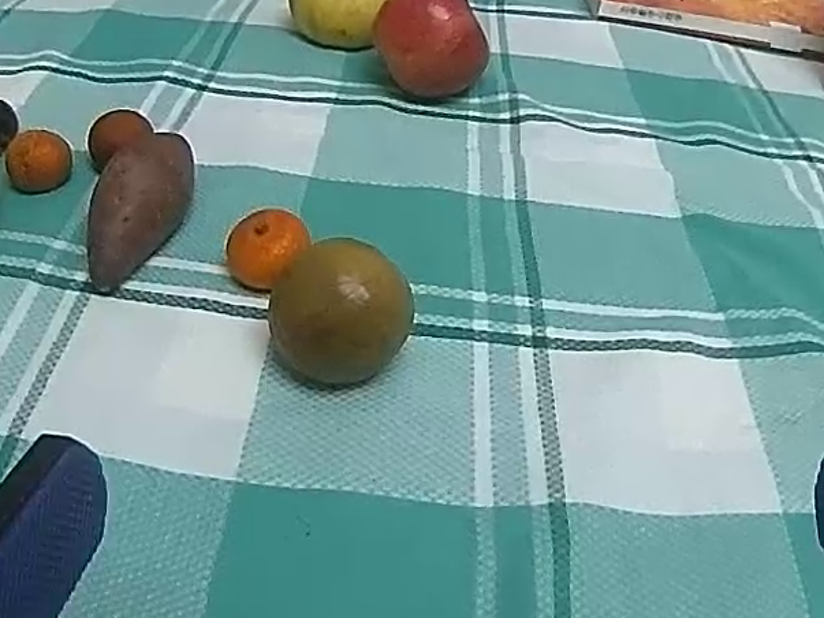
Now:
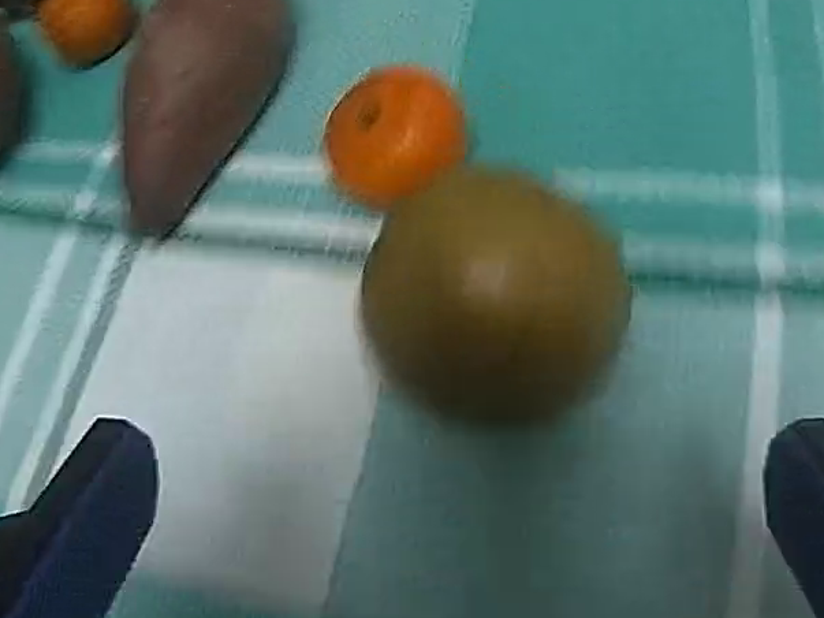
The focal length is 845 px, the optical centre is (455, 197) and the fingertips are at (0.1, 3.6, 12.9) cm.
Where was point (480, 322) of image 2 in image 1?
[345, 299]
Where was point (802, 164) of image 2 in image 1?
[498, 286]
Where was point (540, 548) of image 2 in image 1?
[365, 443]
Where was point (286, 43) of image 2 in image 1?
[187, 199]
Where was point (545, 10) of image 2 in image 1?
[345, 203]
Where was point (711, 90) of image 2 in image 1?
[444, 250]
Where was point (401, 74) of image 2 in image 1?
[276, 212]
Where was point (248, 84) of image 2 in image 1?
[170, 213]
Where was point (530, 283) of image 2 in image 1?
[374, 292]
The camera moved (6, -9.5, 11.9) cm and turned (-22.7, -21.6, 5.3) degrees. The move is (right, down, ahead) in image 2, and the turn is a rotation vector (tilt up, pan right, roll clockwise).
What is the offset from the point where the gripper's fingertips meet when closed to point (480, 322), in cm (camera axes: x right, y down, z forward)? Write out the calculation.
Match in image 1: (345, 299)
Lens distortion: small
Without the rotation = (345, 299) rotated by (22.7, 21.6, -5.3) degrees = (668, -53)
Shift in y = -53 - 322 = -375 px
Pixels from centre = -53 - 197 = -250 px
Depth = (focal length * move down - pixels from centre * move ahead) / shift = (845 * (-9.5) - (-250) * 11.9) / (-375) = (-8027.5 - (-2975)) / (-375) = -5052.5 / (-375) = 13.5 cm
Right of the camera = (x - centre x) * depth / focal length = (480 - 455) * 13.5 / 845 = 0.4 cm
Down from the camera = (y - centre y) * depth / focal length = (322 - 197) * 13.5 / 845 = 2.0 cm
From the fingertips = (right, down, depth) - fingertips = (0.4, 2.0, 13.5) - (0.1, 3.6, 12.9) = (0.3, -1.6, 0.6) cm
If I closed now, would that point be between the fingertips? maybe
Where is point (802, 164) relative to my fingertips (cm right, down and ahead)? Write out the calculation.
Match in image 1: (498, 286)
Lens distortion: large, but it has little effect on this depth
Without the rotation = (498, 286) rotated by (22.7, 21.6, -5.3) degrees = (846, -91)
Shift in y = -91 - 164 = -255 px
Pixels from centre = -91 - 197 = -288 px
Depth = (focal length * move down - pixels from centre * move ahead) / shift = (845 * (-9.5) - (-288) * 11.9) / (-255) = (-8027.5 - (-3427.2)) / (-255) = -4600.3 / (-255) = 18.0 cm
Right of the camera ≈ 7.9 cm
Down from the camera ≈ -0.7 cm
From the fingertips = (right, down, depth) - fingertips = (7.9, -0.7, 18.0) - (0.1, 3.6, 12.9) = (7.8, -4.3, 5.1) cm
If I closed now, would that point be between the fingertips? no
